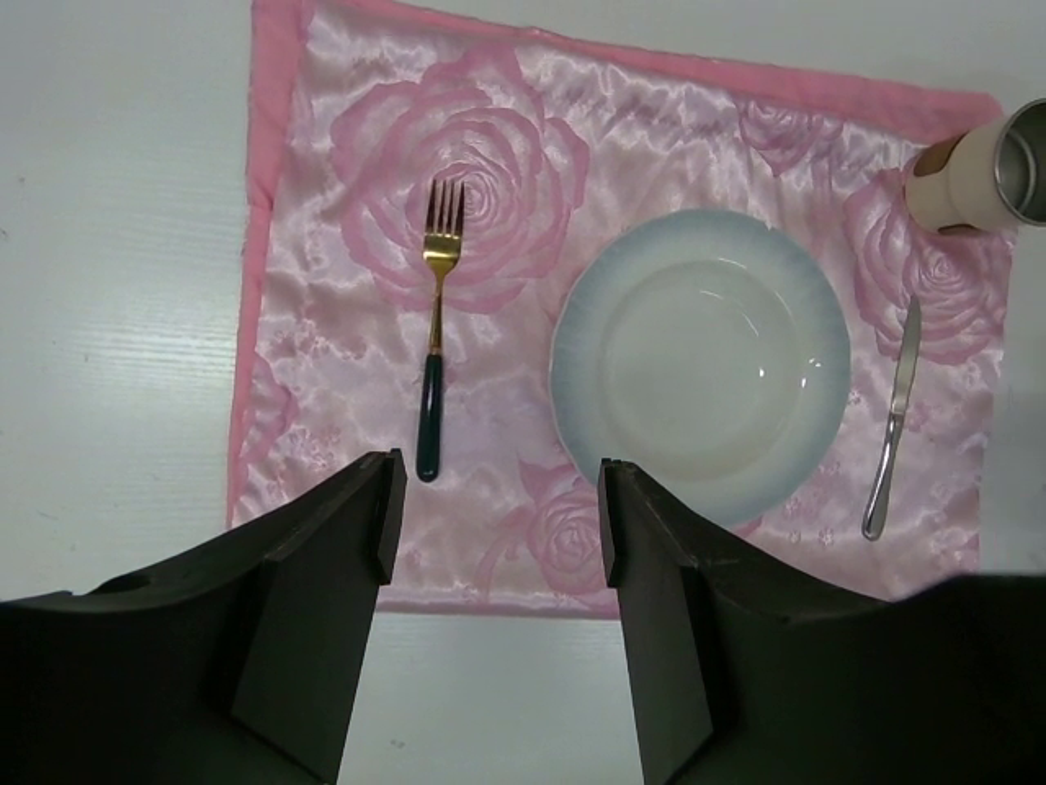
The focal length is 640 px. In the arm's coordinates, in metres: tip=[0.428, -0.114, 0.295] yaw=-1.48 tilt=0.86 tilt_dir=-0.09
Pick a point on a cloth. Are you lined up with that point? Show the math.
Cloth: at (576, 139)
Where the gripper would land, going straight down: (431, 408)
Offset right in the picture ≈ 0.093 m
Offset up in the picture ≈ 0.174 m
Picture right, in the arm's axes = (cos(yaw), sin(yaw)) = (cos(-1.48), sin(-1.48)) = (0.091, -0.996)
Picture up, in the arm's axes = (-sin(yaw), cos(yaw)) = (0.996, 0.091)
Move = offset right × picture right + offset up × picture up = 0.093 × (0.091, -0.996) + 0.174 × (0.996, 0.091) = (0.182, -0.077) m
Goal = tip + move = (0.428, -0.114) + (0.182, -0.077) = (0.610, -0.191) m
Distance to move = √(0.182² + (-0.077)²) = 0.198 m
Lined up (within 0.02 m)? 0.198 ≥ 0.02, so no
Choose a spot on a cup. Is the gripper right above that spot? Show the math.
Cup: at (978, 180)
Where the gripper would land, going straight down: (431, 408)
Offset right in the picture ≈ 0.343 m
Offset up in the picture ≈ 0.147 m
Picture right, in the arm's axes = (cos(yaw), sin(yaw)) = (cos(-1.48), sin(-1.48)) = (0.091, -0.996)
Picture up, in the arm's axes = (-sin(yaw), cos(yaw)) = (0.996, 0.091)
Move = offset right × picture right + offset up × picture up = 0.343 × (0.091, -0.996) + 0.147 × (0.996, 0.091) = (0.178, -0.328) m
Goal = tip + move = (0.428, -0.114) + (0.178, -0.328) = (0.606, -0.442) m
Distance to move = √(0.178² + (-0.328)²) = 0.373 m
Lined up (within 0.02 m)? 0.373 ≥ 0.02, so no
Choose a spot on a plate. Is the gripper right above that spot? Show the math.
Plate: at (703, 342)
Where the gripper would land, going straight down: (431, 408)
Offset right in the picture ≈ 0.188 m
Offset up in the picture ≈ 0.044 m
Picture right, in the arm's axes = (cos(yaw), sin(yaw)) = (cos(-1.48), sin(-1.48)) = (0.091, -0.996)
Picture up, in the arm's axes = (-sin(yaw), cos(yaw)) = (0.996, 0.091)
Move = offset right × picture right + offset up × picture up = 0.188 × (0.091, -0.996) + 0.044 × (0.996, 0.091) = (0.061, -0.183) m
Goal = tip + move = (0.428, -0.114) + (0.061, -0.183) = (0.489, -0.297) m
Distance to move = √(0.061² + (-0.183)²) = 0.193 m
Lined up (within 0.02 m)? 0.193 ≥ 0.02, so no
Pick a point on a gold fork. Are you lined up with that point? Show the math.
Gold fork: at (445, 221)
Where the gripper would land, going straight down: (431, 408)
Offset right in the picture ≈ 0.009 m
Offset up in the picture ≈ 0.119 m
Picture right, in the arm's axes = (cos(yaw), sin(yaw)) = (cos(-1.48), sin(-1.48)) = (0.091, -0.996)
Picture up, in the arm's axes = (-sin(yaw), cos(yaw)) = (0.996, 0.091)
Move = offset right × picture right + offset up × picture up = 0.009 × (0.091, -0.996) + 0.119 × (0.996, 0.091) = (0.119, 0.002) m
Goal = tip + move = (0.428, -0.114) + (0.119, 0.002) = (0.547, -0.112) m
Distance to move = √(0.119² + 0.002²) = 0.119 m
Lined up (within 0.02 m)? 0.119 ≥ 0.02, so no
